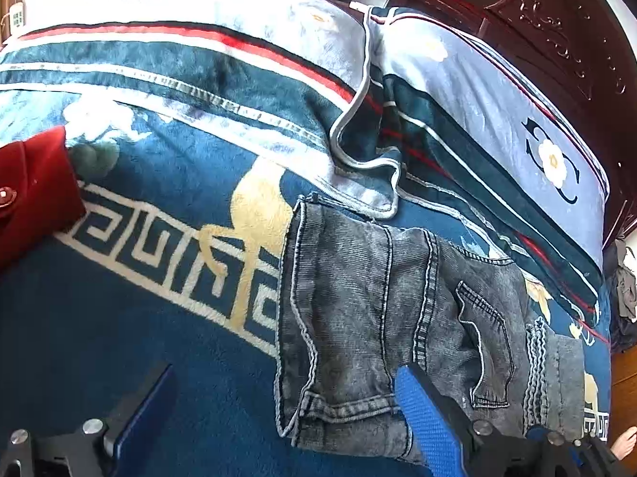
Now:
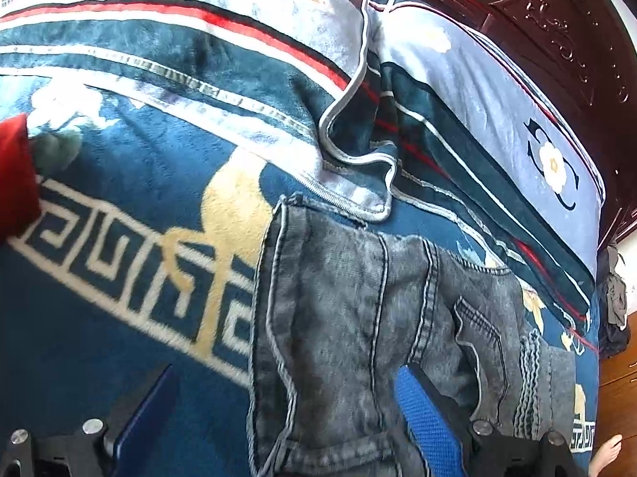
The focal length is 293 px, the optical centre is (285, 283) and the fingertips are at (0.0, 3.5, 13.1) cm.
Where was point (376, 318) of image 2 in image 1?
[384, 296]
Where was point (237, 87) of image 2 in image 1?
[256, 103]
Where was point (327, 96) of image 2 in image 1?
[335, 109]
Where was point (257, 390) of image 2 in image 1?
[283, 358]
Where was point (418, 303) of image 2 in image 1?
[421, 284]
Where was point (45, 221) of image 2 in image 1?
[90, 219]
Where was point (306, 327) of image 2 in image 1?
[324, 303]
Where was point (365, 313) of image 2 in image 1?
[374, 291]
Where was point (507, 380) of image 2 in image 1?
[513, 363]
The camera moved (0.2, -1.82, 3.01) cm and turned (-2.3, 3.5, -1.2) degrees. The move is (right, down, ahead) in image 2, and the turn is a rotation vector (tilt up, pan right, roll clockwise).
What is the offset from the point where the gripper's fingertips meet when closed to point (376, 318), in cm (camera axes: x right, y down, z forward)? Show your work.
Same point in image 1: (384, 296)
Lens distortion: small
Without the rotation = (384, 296) rotated by (2.3, -3.5, 1.2) degrees = (364, 286)
Disparity in y = 286 - 318 = -32 px
Pixels from centre = 286 - 283 = 3 px
Depth = (focal length · move down - pixels from centre · move ahead) / disparity = (293 · (-1.82) - 3 · 3.01) / (-32) = (-533.26 - 9.03) / (-32) = -542.29 / (-32) = 16.9 cm
Right of the camera ≈ 5.5 cm
Down from the camera ≈ 2.1 cm
Offset = (right, down, depth) - fingertips = (5.5, 2.1, 16.9) - (0.0, 3.5, 13.1) = (5.5, -1.4, 3.8) cm
If I closed now, would that point be between the fingertips? no
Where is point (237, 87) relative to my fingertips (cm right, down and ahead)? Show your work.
Same point in image 1: (256, 103)
Lens distortion: too large to triangulate
Depth by eye ≈ 22.1 cm
Right of the camera ≈ -4.3 cm
Down from the camera ≈ -17.9 cm
Offset = (right, down, depth) - fingertips = (-4.3, -17.9, 22.1) - (0.0, 3.5, 13.1) = (-4.3, -21.4, 9.0) cm
If I closed now, would that point be between the fingertips? no
